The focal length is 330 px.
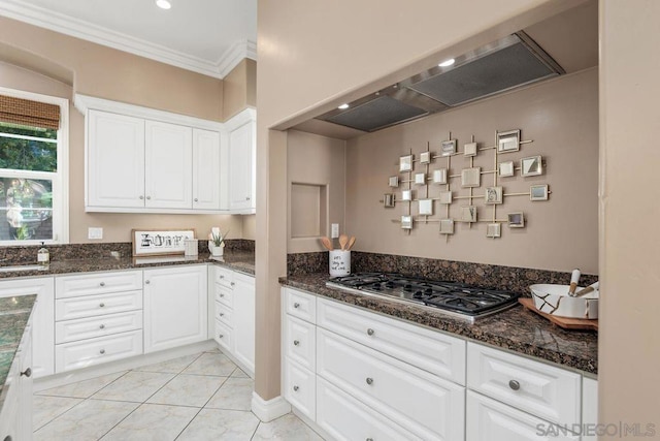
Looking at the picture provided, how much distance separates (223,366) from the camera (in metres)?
2.92

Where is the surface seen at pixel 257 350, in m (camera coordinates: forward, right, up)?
(2.23, -0.50, -0.89)

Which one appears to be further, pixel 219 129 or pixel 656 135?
pixel 219 129

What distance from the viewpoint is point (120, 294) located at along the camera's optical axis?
111 inches

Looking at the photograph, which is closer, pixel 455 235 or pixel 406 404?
pixel 406 404

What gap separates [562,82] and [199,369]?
3.23m

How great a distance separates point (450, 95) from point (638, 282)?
48.1 inches

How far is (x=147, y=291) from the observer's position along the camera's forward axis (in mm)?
2930

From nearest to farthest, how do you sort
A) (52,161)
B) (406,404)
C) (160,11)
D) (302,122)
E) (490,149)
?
(406,404), (490,149), (302,122), (160,11), (52,161)

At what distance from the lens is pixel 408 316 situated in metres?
1.33

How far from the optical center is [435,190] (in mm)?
1939

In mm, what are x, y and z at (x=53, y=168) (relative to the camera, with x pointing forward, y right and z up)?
(3109, -2637, 491)

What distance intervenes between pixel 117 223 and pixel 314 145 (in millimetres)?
2342

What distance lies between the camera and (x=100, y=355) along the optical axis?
272 centimetres

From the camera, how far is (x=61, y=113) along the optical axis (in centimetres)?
311

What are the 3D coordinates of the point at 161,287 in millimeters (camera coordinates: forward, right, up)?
(2992, -1545, -614)

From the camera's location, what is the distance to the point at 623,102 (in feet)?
2.48

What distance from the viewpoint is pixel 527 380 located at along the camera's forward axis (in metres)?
1.02

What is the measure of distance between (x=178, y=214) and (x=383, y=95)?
2809mm

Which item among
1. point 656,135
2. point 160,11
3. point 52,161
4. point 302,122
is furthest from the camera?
point 52,161

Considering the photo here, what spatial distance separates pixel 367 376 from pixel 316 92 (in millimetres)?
1440

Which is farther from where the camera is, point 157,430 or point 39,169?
point 39,169

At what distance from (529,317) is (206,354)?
2.91 meters
